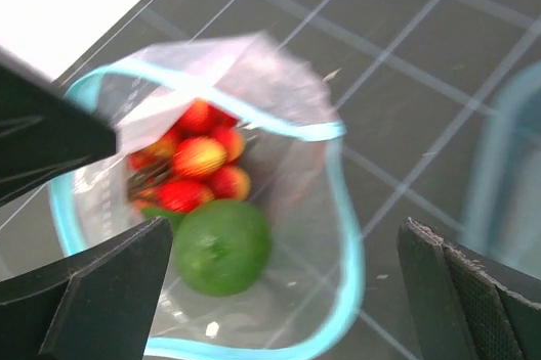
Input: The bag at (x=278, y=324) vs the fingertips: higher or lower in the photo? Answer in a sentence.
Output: The bag at (x=278, y=324) is lower in the photo.
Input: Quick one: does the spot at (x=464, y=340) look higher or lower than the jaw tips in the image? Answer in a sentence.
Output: In the image, the spot at (x=464, y=340) appears lower than the jaw tips.
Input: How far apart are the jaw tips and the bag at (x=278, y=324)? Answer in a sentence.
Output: From the fingertips, the distance to the bag comes to 21.6 centimetres.
